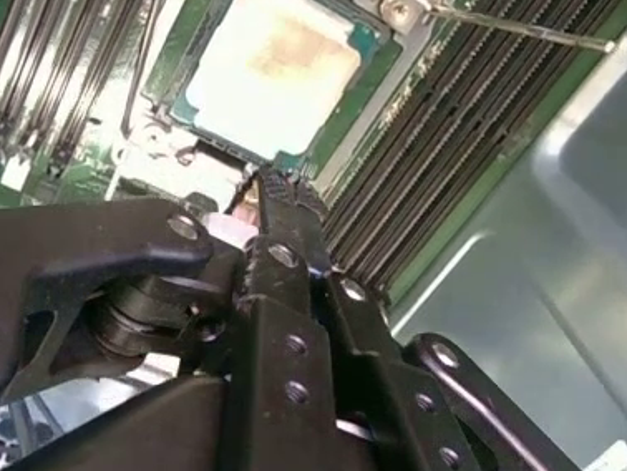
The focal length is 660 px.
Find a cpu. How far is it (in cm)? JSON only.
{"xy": [274, 68], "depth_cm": 19.8}
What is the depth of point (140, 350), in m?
0.11
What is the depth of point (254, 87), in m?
0.20
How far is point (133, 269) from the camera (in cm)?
10.1
